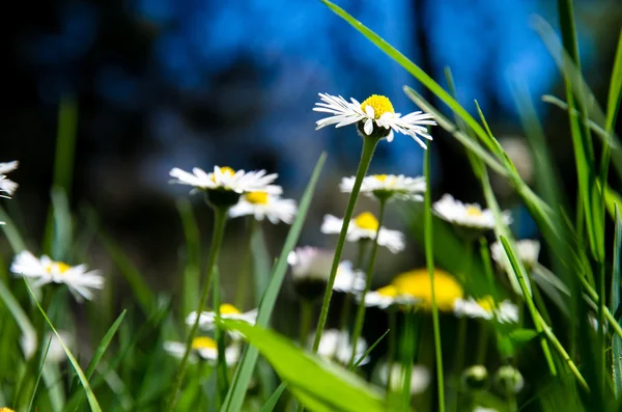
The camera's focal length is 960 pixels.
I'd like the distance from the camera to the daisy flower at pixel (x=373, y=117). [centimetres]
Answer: 19.4
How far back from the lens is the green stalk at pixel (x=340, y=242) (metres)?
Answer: 0.175
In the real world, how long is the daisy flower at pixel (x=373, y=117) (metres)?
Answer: 0.025
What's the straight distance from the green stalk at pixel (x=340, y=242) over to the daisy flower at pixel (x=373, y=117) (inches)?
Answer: 1.3
